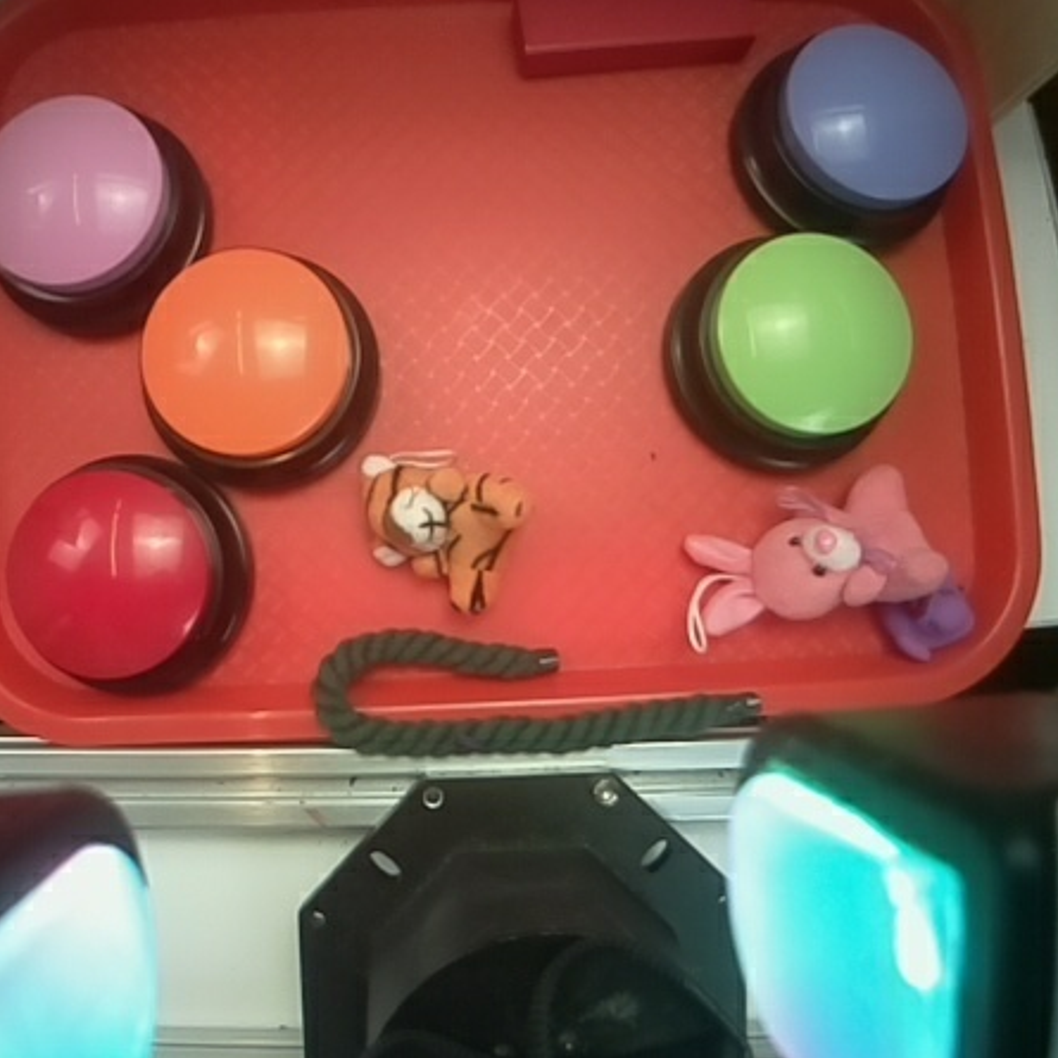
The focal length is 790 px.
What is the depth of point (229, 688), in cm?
29.1
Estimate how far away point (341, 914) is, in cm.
26.2
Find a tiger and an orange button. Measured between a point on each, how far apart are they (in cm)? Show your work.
Tiger: at (445, 521), depth ~ 26.5 cm
Orange button: at (246, 353), depth ~ 25.9 cm
Difference in the image plane ~ 8.7 cm
Depth difference = 26.5 - 25.9 = 0.6 cm
Straight-line distance = sqrt(difference in the image plane**2 + depth difference**2) = sqrt(8.7**2 + 0.6**2) = 8.7 cm
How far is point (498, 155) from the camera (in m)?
0.297
